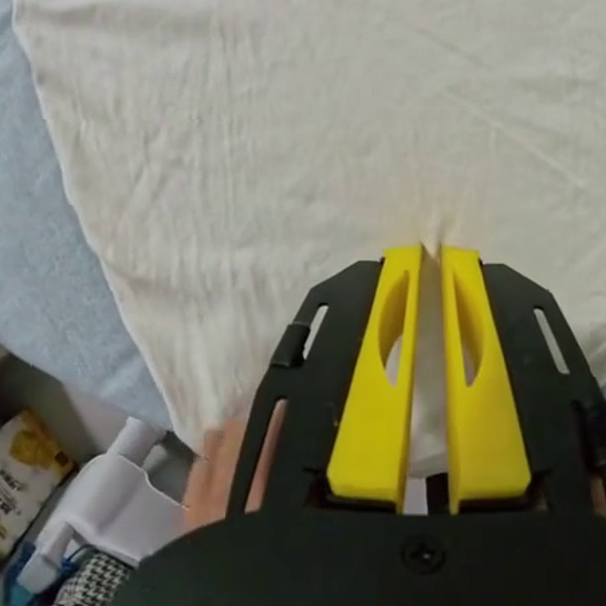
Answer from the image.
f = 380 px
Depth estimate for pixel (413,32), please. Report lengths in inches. 5.8 in.
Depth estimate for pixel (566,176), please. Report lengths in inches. 6.2 in.
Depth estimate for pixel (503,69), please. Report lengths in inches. 5.8 in.
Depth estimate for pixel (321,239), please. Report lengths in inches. 7.2 in.
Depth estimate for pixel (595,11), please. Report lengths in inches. 4.9 in.
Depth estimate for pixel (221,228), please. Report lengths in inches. 7.3 in.
